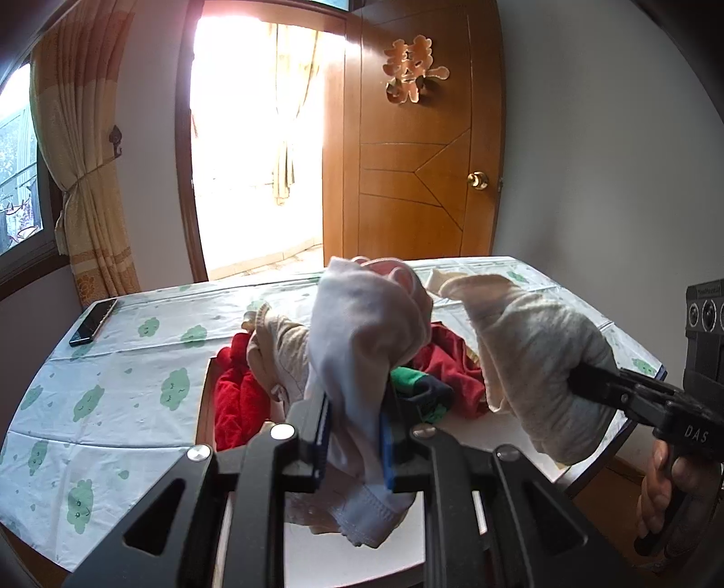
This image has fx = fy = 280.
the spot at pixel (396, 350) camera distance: 10.2 cm.
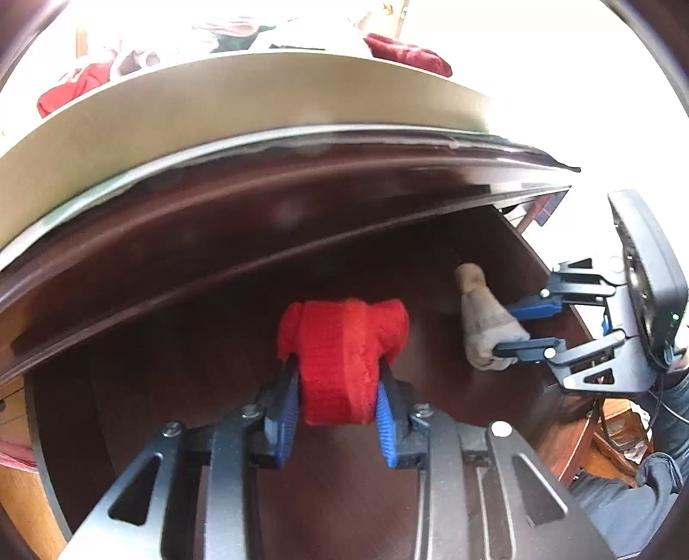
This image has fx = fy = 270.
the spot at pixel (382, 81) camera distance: 7.5 cm.
